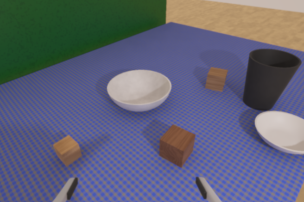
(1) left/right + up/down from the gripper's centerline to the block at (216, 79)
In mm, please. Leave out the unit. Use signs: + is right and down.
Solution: (180, -59)
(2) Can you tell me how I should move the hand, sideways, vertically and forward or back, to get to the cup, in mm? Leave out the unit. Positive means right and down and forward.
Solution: (234, -69, 210)
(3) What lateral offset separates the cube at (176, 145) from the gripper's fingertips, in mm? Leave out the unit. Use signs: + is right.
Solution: 59
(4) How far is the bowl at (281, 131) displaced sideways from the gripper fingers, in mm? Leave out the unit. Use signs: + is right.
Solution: 257
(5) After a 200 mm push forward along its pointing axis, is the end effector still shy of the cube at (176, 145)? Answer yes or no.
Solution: no
